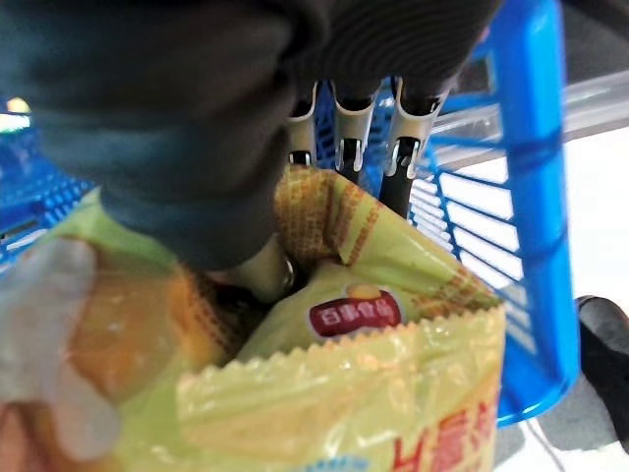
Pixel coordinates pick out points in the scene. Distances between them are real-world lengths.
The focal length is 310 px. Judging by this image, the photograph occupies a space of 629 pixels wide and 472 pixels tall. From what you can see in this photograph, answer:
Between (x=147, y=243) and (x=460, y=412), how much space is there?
0.085m

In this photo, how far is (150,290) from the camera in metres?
0.074

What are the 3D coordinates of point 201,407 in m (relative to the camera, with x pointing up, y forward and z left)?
(-0.031, 0.061, 0.019)

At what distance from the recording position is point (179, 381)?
6.2 centimetres

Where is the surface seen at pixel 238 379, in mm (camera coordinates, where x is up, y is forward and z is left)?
(-26, 62, 12)

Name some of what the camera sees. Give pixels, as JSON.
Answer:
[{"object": "bag", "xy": [374, 324]}]

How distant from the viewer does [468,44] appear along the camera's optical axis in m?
0.066

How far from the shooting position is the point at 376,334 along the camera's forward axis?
6.6cm

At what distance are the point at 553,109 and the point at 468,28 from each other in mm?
90

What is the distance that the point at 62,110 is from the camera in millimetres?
48

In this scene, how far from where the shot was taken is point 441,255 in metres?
0.077

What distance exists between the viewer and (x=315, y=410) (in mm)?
64

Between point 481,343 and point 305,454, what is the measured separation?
0.149 ft

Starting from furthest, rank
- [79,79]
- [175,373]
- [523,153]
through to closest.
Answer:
1. [523,153]
2. [175,373]
3. [79,79]

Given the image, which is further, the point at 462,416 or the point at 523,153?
the point at 523,153

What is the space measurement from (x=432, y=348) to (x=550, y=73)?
0.120m

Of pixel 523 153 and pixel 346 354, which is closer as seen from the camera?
pixel 346 354

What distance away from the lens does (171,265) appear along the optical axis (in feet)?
0.257
